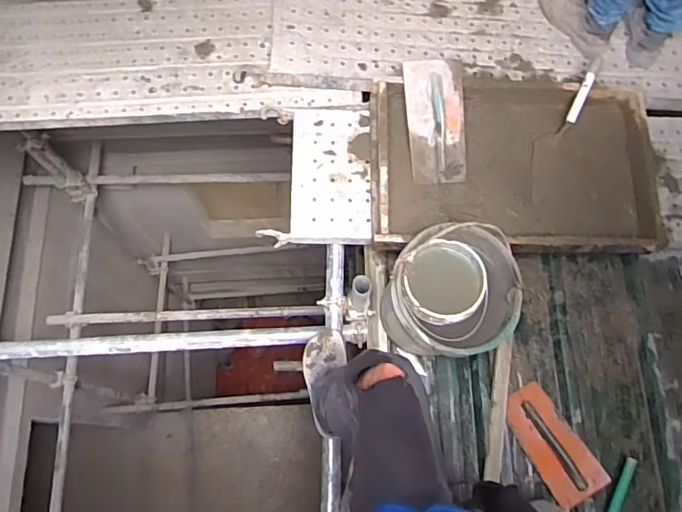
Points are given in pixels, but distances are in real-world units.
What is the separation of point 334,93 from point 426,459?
1164 mm

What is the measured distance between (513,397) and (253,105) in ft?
3.80

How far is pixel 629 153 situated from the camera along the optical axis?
59.57 inches

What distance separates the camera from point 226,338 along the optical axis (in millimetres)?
1552

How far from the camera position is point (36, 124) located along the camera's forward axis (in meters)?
1.62

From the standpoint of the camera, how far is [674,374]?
1524 millimetres

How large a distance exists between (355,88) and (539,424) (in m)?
1.12

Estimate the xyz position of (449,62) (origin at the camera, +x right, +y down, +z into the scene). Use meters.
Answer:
(0.304, -0.538, 1.486)

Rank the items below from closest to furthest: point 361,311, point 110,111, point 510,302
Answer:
point 510,302, point 361,311, point 110,111

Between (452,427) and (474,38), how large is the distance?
47.07 inches

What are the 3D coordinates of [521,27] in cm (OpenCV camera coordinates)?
(58.1, -73.2, 170.3)

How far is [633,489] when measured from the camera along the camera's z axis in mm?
1430

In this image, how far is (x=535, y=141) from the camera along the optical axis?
155.8 cm

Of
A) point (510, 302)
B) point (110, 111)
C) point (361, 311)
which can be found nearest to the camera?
point (510, 302)

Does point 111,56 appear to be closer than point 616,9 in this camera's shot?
No

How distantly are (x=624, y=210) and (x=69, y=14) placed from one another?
1782mm

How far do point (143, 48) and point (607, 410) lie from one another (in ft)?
5.82

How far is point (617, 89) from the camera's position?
1.54 metres

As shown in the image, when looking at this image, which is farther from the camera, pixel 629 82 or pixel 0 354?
pixel 629 82

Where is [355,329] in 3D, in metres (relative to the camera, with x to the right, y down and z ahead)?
(0.046, 0.218, 1.561)

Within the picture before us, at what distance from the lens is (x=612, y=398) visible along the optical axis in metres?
1.51

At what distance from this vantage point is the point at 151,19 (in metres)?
1.73
